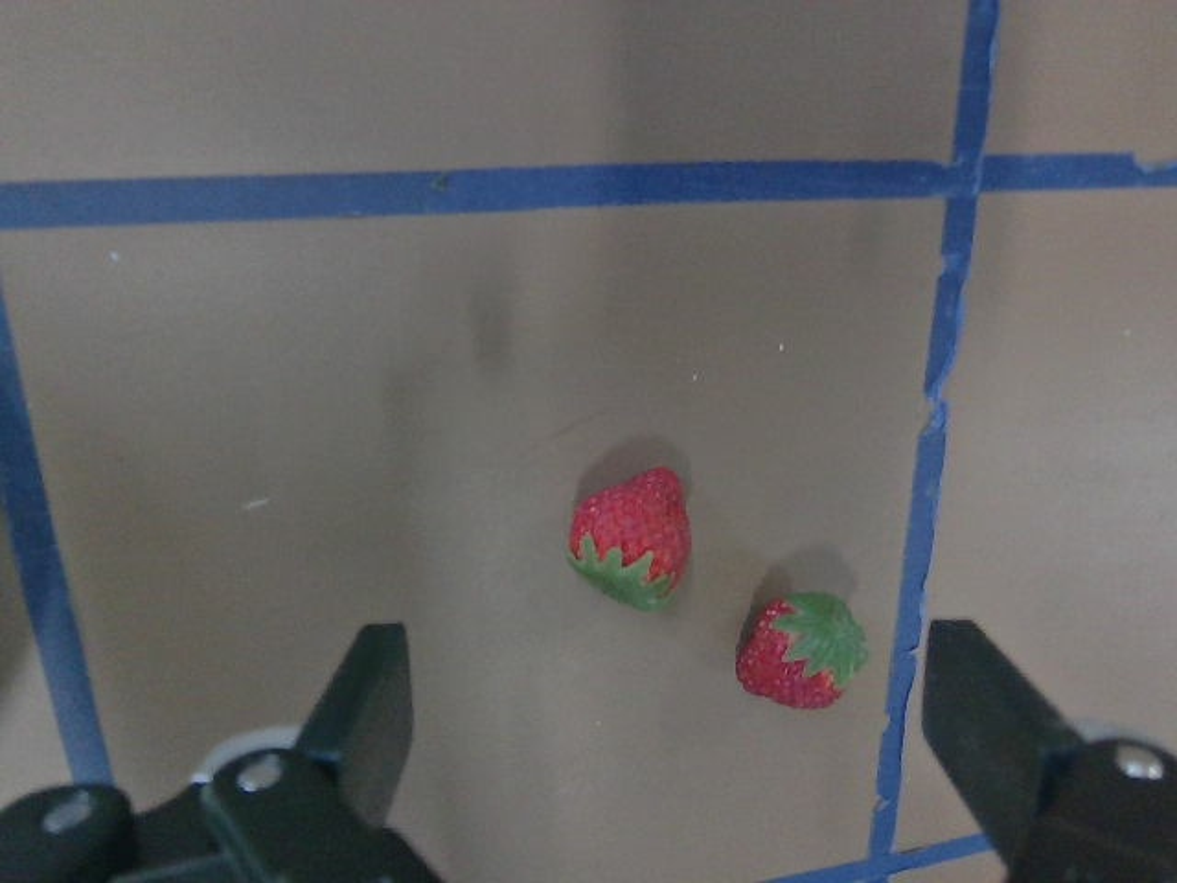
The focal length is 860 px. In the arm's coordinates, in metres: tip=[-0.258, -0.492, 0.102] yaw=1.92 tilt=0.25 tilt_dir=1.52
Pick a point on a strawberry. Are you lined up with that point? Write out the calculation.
Strawberry: pixel (631, 528)
Where the gripper would land: (598, 520)
Gap right in the picture: about 0.007 m
Gap up in the picture: about -0.001 m
Picture right, in the arm's axes = (cos(yaw), sin(yaw)) = (cos(1.92), sin(1.92)) = (-0.342, 0.940)
Picture up, in the arm's axes = (-sin(yaw), cos(yaw)) = (-0.940, -0.342)
Move = gap right * picture right + gap up * picture up = 0.007 * (-0.342, 0.940) + (-0.001) * (-0.940, -0.342) = (-0.001, 0.007) m
Goal = tip + move = (-0.258, -0.492) + (-0.001, 0.007) = (-0.259, -0.485) m
Distance to move = sqrt((-0.001)^2 + 0.007^2) = 0.007 m
Lined up (within 0.02 m)? 0.007 < 0.02, so yes
